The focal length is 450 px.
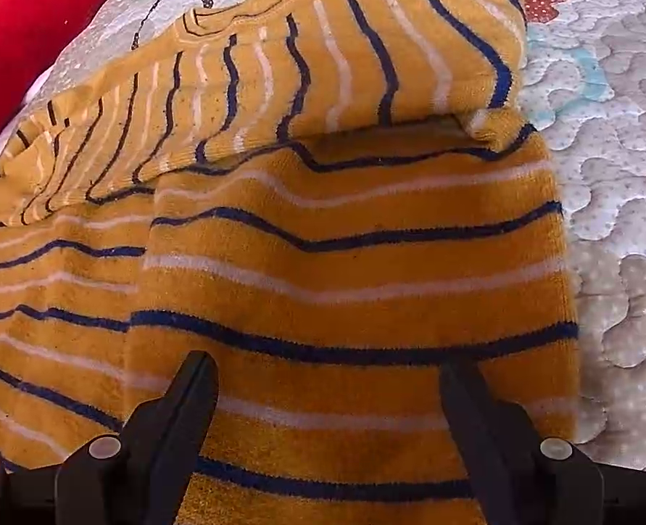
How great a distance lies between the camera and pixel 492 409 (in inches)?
3.39

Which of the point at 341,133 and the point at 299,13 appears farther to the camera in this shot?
the point at 299,13

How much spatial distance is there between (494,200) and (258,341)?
9.1 cm

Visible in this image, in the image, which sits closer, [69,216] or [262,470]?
[262,470]

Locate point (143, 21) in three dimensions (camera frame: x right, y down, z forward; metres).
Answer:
(-0.211, -0.277, 0.432)

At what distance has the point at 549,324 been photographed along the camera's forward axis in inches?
4.30

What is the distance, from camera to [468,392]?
3.64 inches

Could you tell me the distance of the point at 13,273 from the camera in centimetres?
24.4

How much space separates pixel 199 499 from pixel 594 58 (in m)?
0.245

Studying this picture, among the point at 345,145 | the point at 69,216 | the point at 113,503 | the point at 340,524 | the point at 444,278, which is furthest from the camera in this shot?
the point at 69,216

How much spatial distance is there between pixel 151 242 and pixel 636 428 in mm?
170

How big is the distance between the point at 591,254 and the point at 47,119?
1.460 ft

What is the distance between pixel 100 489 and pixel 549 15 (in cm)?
28.4

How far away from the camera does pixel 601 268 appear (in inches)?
4.86

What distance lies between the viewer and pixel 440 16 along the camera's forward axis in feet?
0.629

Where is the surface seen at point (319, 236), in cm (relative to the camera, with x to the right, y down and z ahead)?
(-0.1, -0.9, 16.0)

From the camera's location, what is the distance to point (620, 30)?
6.95 inches

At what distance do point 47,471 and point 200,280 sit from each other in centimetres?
8.3

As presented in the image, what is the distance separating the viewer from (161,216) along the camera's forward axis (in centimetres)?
17.1

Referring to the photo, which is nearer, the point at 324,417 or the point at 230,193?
the point at 324,417

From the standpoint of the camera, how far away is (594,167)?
0.143m

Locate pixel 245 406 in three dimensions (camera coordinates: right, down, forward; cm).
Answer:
(-2.3, 4.3, 12.7)

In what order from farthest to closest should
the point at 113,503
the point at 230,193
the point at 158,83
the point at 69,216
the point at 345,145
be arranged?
1. the point at 158,83
2. the point at 69,216
3. the point at 345,145
4. the point at 230,193
5. the point at 113,503
